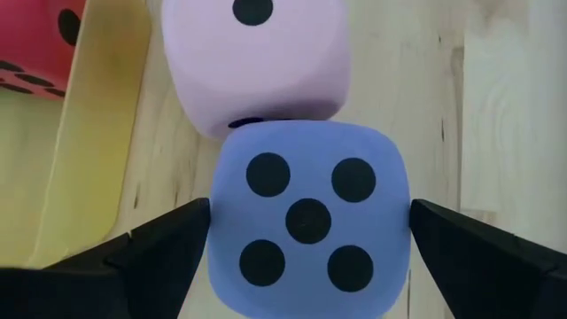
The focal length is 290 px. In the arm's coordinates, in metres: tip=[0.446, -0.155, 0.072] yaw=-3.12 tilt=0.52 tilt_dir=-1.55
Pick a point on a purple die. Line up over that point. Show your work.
Purple die: pixel (309, 222)
Where the gripper would land: (312, 208)
Gap right in the picture ≈ -0.001 m
Gap up in the picture ≈ -0.006 m
Picture right, in the arm's axes = (cos(yaw), sin(yaw)) = (cos(-3.12), sin(-3.12)) = (-1.000, -0.022)
Picture up, in the arm's axes = (-sin(yaw), cos(yaw)) = (0.022, -1.000)
Move = gap right × picture right + gap up × picture up = -0.001 × (-1.000, -0.022) + (-0.006) × (0.022, -1.000) = (0.001, 0.006) m
Target = tip + move = (0.446, -0.155) + (0.001, 0.006) = (0.447, -0.149) m
Distance to move = √(0.001² + 0.006²) = 0.006 m
Lined up before moving (within 0.02 m)? 0.006 < 0.02, so yes
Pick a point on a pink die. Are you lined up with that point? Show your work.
Pink die: pixel (252, 53)
Where the gripper would land: (312, 208)
Gap right in the picture ≈ -0.024 m
Gap up in the picture ≈ 0.062 m
Picture right, in the arm's axes = (cos(yaw), sin(yaw)) = (cos(-3.12), sin(-3.12)) = (-1.000, -0.022)
Picture up, in the arm's axes = (-sin(yaw), cos(yaw)) = (0.022, -1.000)
Move = gap right × picture right + gap up × picture up = -0.024 × (-1.000, -0.022) + 0.062 × (0.022, -1.000) = (0.025, -0.061) m
Target = tip + move = (0.446, -0.155) + (0.025, -0.061) = (0.471, -0.216) m
Distance to move = √(0.025² + (-0.061)²) = 0.066 m
Lined up (within 0.02 m)? 0.066 ≥ 0.02, so no
